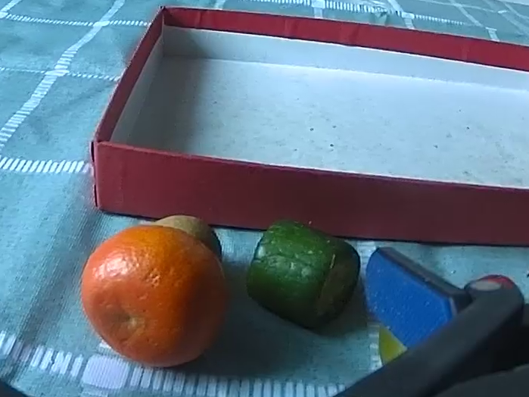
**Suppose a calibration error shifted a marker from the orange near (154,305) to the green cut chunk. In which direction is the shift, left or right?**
right

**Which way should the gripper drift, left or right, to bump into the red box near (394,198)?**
right

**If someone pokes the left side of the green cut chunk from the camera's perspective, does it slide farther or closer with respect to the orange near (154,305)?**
farther

